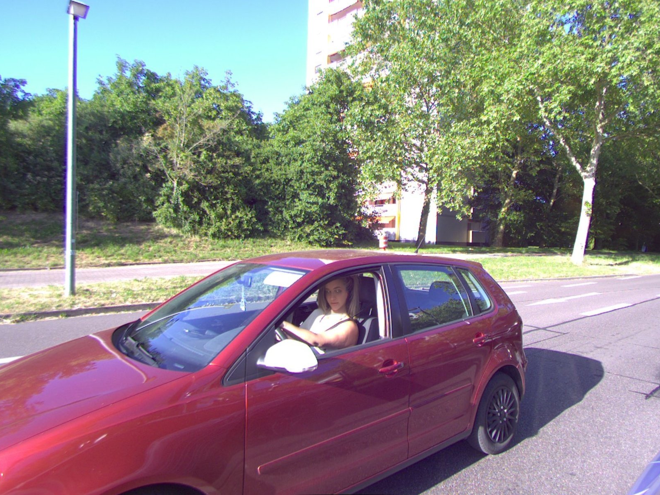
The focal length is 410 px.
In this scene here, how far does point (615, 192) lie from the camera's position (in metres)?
42.0

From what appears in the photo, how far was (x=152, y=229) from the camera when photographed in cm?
1896

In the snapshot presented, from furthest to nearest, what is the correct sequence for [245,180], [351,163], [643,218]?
[643,218] → [351,163] → [245,180]

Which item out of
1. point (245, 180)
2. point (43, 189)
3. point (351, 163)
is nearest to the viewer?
point (43, 189)

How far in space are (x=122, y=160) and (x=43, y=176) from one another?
3197mm

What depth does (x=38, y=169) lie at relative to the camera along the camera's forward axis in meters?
18.5

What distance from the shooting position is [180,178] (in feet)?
64.1

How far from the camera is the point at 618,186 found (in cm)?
4024

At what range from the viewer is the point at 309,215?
22.4 m

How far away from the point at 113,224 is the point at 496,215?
1345 inches

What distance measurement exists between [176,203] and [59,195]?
4.83 meters

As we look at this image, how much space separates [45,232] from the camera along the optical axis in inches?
661

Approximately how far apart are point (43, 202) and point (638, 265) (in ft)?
105

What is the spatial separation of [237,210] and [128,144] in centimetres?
660

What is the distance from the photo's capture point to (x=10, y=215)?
17.7m

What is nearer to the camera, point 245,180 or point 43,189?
point 43,189

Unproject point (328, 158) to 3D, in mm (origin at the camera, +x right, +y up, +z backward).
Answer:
(-40, 4867, -23137)

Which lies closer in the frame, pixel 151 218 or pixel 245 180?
pixel 151 218

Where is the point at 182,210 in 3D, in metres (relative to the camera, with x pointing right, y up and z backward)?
(-6.94, 1.68, -19.61)

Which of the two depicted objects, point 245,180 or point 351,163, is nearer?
point 245,180

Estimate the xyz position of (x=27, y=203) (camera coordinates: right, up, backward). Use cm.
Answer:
(-1306, 184, -1828)

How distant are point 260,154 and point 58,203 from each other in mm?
9709

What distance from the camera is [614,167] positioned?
42.0 metres
